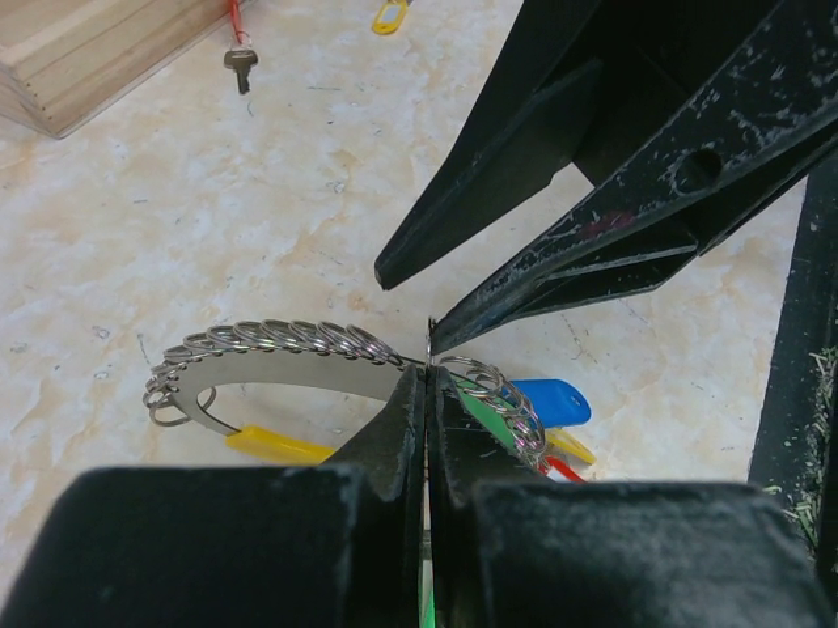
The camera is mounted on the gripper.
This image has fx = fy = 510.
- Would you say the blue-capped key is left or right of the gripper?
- It's right for the blue-capped key.
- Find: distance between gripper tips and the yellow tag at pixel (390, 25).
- 37.4cm, roughly.
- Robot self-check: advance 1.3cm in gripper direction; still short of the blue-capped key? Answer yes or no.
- Yes
